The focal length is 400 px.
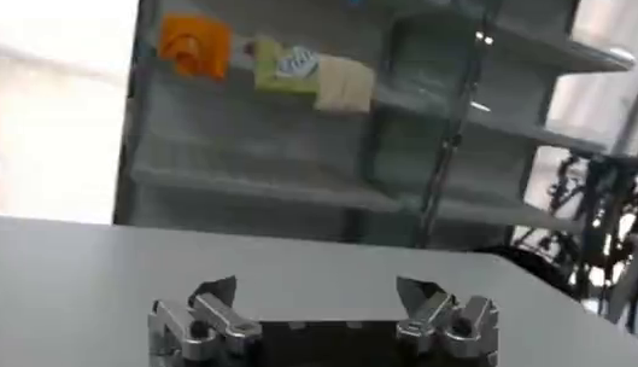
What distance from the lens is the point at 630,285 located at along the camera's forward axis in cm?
160.7

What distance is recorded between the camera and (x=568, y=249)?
2.11m

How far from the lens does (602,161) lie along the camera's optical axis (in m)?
2.06

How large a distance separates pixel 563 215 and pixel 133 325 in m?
2.34

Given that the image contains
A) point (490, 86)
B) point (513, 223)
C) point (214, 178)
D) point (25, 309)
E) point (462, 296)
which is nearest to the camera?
point (25, 309)

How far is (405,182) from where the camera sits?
57.53 inches

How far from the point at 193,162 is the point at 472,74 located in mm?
918

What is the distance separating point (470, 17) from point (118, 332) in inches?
50.94

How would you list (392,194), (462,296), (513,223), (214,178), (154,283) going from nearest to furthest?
(154,283) → (462,296) → (214,178) → (392,194) → (513,223)

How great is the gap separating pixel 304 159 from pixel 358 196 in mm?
367

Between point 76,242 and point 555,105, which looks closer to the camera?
point 76,242

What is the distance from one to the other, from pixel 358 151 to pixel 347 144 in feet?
0.21

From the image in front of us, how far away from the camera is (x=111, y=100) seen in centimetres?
151.6

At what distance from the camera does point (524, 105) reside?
2.06 meters

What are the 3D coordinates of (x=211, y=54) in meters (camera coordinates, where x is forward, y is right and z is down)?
(1.051, -0.289, -0.344)

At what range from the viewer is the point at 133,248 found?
52.9 centimetres

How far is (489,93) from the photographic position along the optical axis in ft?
6.42

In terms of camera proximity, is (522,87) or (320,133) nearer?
(320,133)

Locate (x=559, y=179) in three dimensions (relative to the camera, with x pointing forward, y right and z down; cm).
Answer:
(223.0, 129.6, -2.2)

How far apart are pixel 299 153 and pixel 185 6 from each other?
0.69m

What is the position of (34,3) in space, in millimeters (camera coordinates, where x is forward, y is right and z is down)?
(1362, -1025, -649)

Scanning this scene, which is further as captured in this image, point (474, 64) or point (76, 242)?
point (474, 64)

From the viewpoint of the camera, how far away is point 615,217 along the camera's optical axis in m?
2.05
